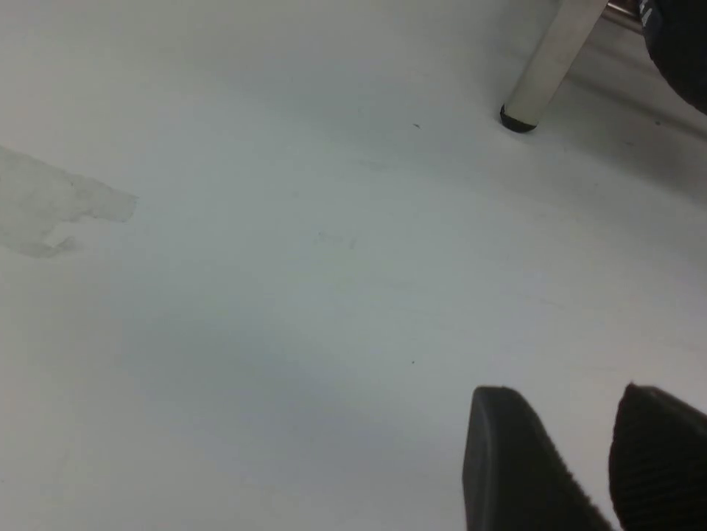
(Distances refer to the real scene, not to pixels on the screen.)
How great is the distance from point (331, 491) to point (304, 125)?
19.6 cm

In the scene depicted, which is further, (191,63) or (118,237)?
(191,63)

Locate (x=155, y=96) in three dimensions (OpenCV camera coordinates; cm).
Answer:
(-9.7, -8.3, 32.3)

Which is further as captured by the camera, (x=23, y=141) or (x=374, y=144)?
(x=374, y=144)

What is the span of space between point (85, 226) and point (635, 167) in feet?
1.069

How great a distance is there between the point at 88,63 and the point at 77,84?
18 millimetres

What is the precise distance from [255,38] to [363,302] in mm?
193

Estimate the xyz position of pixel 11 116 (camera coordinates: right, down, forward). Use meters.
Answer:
(-0.149, -0.065, 0.284)

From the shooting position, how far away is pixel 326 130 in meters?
0.349

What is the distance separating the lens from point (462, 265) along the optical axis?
312mm

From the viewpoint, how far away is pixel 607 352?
0.997ft

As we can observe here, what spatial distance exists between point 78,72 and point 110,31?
43 mm

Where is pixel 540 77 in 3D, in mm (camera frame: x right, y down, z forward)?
(102, -104, 375)

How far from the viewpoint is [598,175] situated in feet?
1.315

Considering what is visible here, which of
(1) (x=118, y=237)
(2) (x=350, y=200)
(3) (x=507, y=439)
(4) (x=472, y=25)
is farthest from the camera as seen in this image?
(4) (x=472, y=25)

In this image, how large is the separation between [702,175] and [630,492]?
0.386 meters

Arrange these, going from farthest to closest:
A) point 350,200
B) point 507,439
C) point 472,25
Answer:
point 472,25 > point 350,200 > point 507,439

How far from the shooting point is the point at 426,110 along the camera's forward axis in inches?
15.41

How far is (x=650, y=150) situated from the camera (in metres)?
0.442

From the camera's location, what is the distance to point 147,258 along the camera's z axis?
0.257 m

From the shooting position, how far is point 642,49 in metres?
0.548

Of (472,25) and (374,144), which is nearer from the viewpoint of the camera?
(374,144)

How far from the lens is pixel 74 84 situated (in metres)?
0.311
